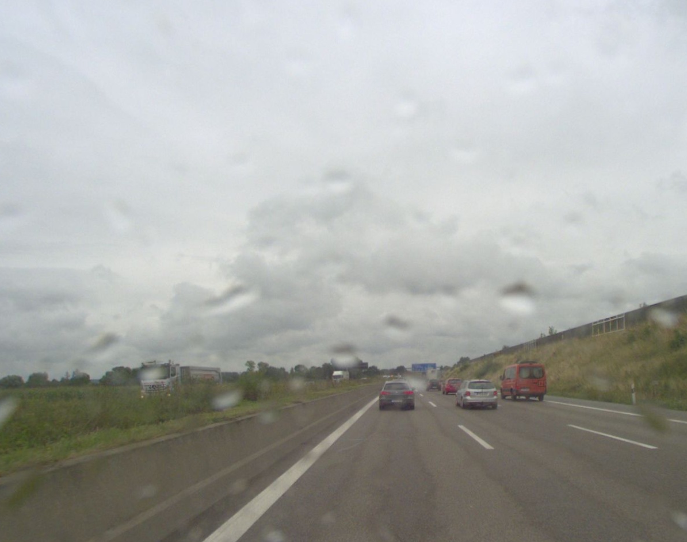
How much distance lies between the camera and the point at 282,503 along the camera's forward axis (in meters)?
6.63

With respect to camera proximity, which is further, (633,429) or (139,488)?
(633,429)

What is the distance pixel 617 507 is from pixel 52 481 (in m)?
5.66

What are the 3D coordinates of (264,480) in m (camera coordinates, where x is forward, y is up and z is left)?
(8.16, -3.14, 1.18)

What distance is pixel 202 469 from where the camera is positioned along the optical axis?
21.6 ft

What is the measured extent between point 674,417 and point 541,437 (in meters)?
8.43

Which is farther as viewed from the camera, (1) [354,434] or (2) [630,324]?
(2) [630,324]

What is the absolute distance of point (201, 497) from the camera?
630 centimetres

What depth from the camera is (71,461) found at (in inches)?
170

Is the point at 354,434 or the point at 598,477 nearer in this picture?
the point at 598,477

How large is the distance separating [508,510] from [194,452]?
373 cm

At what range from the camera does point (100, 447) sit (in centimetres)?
508

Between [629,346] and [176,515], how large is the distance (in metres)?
50.9

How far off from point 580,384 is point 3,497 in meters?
51.6

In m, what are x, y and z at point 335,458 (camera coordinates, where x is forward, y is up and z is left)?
(10.18, -3.53, 0.14)

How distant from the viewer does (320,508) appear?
6.32 metres

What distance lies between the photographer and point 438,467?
9.01 m

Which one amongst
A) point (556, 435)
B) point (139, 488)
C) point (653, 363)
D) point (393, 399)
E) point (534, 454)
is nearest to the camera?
point (139, 488)

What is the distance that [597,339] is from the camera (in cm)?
6346

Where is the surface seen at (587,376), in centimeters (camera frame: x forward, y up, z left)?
(4866, -954, -2254)

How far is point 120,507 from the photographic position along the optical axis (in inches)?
183

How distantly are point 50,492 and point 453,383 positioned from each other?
47.3 m

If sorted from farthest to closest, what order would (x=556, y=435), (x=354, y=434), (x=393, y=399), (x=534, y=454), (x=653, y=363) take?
(x=653, y=363)
(x=393, y=399)
(x=354, y=434)
(x=556, y=435)
(x=534, y=454)
